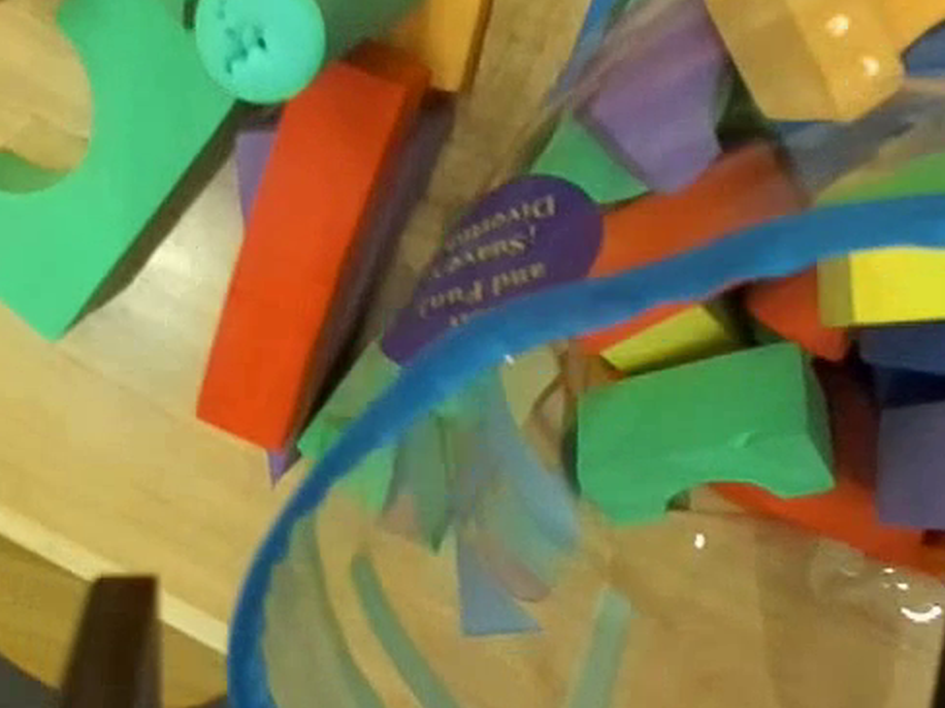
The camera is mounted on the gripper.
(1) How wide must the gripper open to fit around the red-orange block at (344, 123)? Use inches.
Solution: Close to 1.6 inches.
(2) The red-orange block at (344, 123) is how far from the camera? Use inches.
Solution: Its depth is about 18.5 inches.
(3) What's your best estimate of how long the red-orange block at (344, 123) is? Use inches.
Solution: It measures roughly 5.9 inches.
